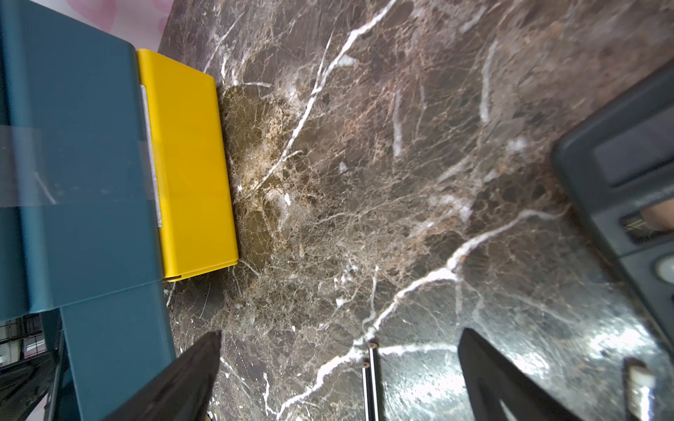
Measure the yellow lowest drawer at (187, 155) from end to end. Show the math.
Physical size ≈ 20.4 cm
Edges: (176, 61), (202, 273)
Size in pixels = √((202 − 176)² + (273 − 61)²) = 214 px
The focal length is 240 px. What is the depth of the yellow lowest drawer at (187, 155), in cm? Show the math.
Depth = focal length × physical size ÷ size in pixels = 240 × 20.4 ÷ 214 = 22.9 cm
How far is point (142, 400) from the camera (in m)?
0.06
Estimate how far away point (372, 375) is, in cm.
18.4
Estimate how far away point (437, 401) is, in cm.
16.1
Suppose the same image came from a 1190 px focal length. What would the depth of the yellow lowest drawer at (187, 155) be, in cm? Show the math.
Depth = focal length × physical size ÷ size in pixels = 1190 × 20.4 ÷ 214 = 113.4 cm
